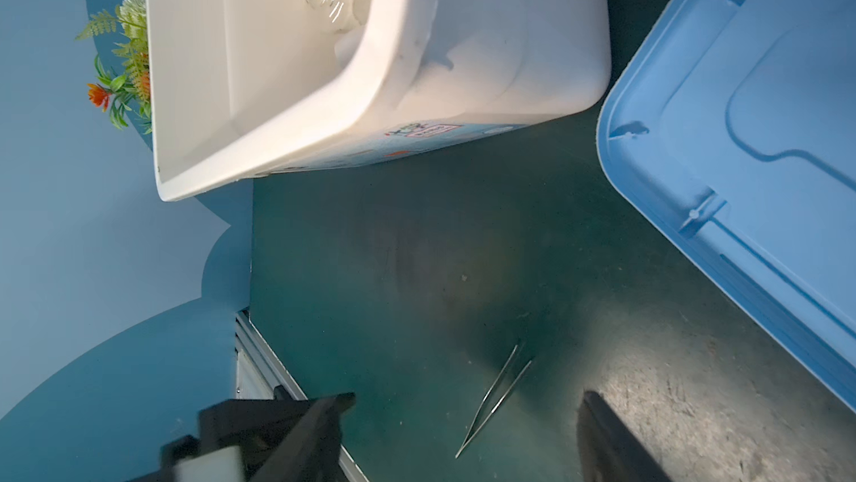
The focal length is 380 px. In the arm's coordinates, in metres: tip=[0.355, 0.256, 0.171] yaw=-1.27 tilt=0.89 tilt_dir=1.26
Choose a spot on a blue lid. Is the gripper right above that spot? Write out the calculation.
Blue lid: pixel (796, 118)
Where the gripper would land: (655, 294)
Offset right in the picture ≈ 0.057 m
Offset up in the picture ≈ 0.081 m
Picture right, in the arm's axes = (cos(yaw), sin(yaw)) = (cos(-1.27), sin(-1.27)) = (0.296, -0.955)
Picture up, in the arm's axes = (-sin(yaw), cos(yaw)) = (0.955, 0.296)
Move = offset right * picture right + offset up * picture up = 0.057 * (0.296, -0.955) + 0.081 * (0.955, 0.296) = (0.094, -0.030) m
Goal = tip + move = (0.355, 0.256) + (0.094, -0.030) = (0.449, 0.226) m
Distance to move = sqrt(0.094^2 + (-0.030)^2) = 0.099 m
Lined up (within 0.02 m)? 0.099 >= 0.02, so no
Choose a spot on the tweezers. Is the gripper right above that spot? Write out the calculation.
Tweezers: pixel (471, 433)
Where the gripper would land: (655, 294)
Offset right in the picture ≈ -0.138 m
Offset up in the picture ≈ -0.129 m
Picture right, in the arm's axes = (cos(yaw), sin(yaw)) = (cos(-1.27), sin(-1.27)) = (0.296, -0.955)
Picture up, in the arm's axes = (-sin(yaw), cos(yaw)) = (0.955, 0.296)
Move = offset right * picture right + offset up * picture up = -0.138 * (0.296, -0.955) + (-0.129) * (0.955, 0.296) = (-0.164, 0.094) m
Goal = tip + move = (0.355, 0.256) + (-0.164, 0.094) = (0.191, 0.350) m
Distance to move = sqrt((-0.164)^2 + 0.094^2) = 0.189 m
Lined up (within 0.02 m)? 0.189 >= 0.02, so no
